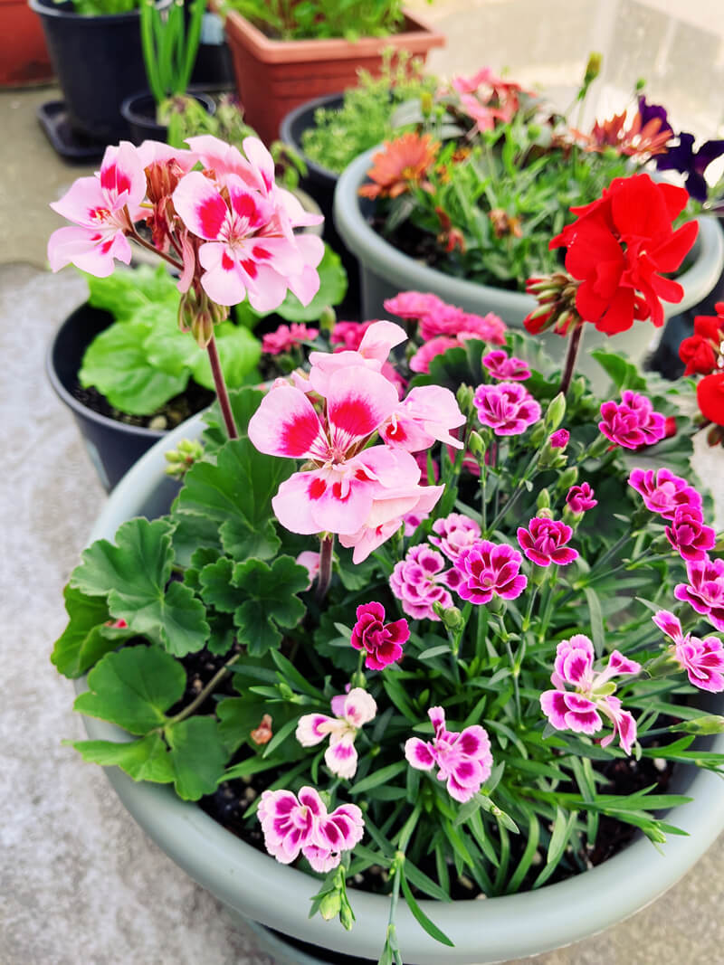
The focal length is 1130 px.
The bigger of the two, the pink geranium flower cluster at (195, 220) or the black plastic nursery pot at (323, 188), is the black plastic nursery pot.
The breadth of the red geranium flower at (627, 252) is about 8 cm.
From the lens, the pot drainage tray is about 141 cm away.
